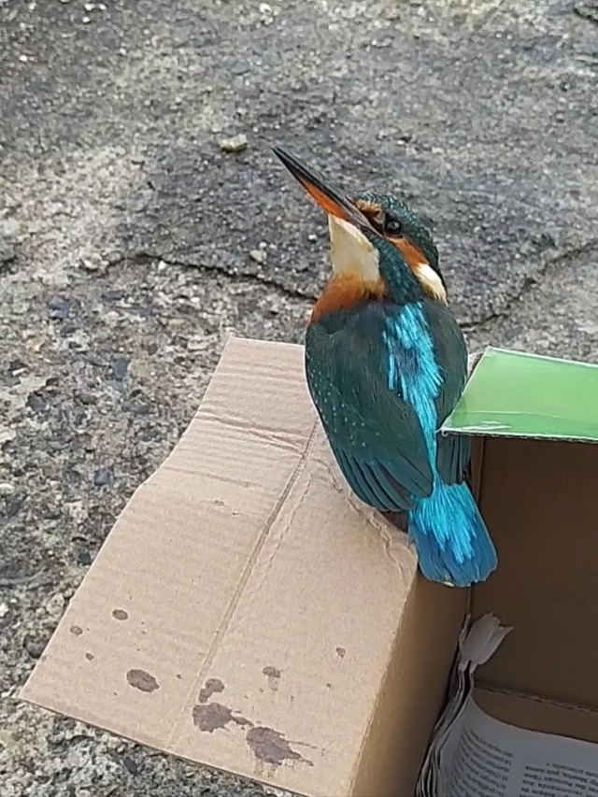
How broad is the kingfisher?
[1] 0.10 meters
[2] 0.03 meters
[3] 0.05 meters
3
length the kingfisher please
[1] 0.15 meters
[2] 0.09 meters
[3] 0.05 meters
1
